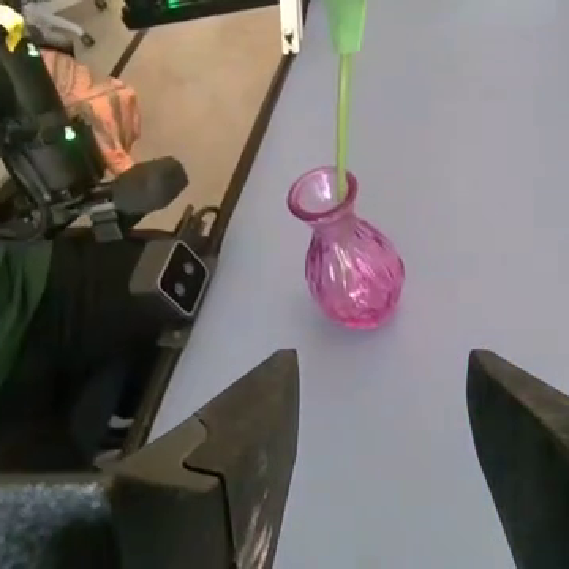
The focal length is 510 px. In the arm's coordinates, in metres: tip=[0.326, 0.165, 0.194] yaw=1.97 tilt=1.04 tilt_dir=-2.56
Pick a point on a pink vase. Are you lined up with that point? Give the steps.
Pink vase: at (353, 260)
Going straight down, the gripper lands at: (468, 551)
Offset right in the image ≈ -0.037 m
Offset up in the image ≈ 0.136 m
Image right, in the arm's axes = (cos(yaw), sin(yaw)) = (cos(1.97), sin(1.97)) = (-0.389, 0.921)
Image up, in the arm's axes = (-sin(yaw), cos(yaw)) = (-0.921, -0.389)
Move = offset right × image right + offset up × image up = -0.037 × (-0.389, 0.921) + 0.136 × (-0.921, -0.389) = (-0.111, -0.087) m
New position = tip + move = (0.326, 0.165) + (-0.111, -0.087) = (0.215, 0.078) m
Length of the move = √((-0.111)² + (-0.087)²) = 0.141 m
Lined up (within 0.02 m)? 0.141 ≥ 0.02, so no
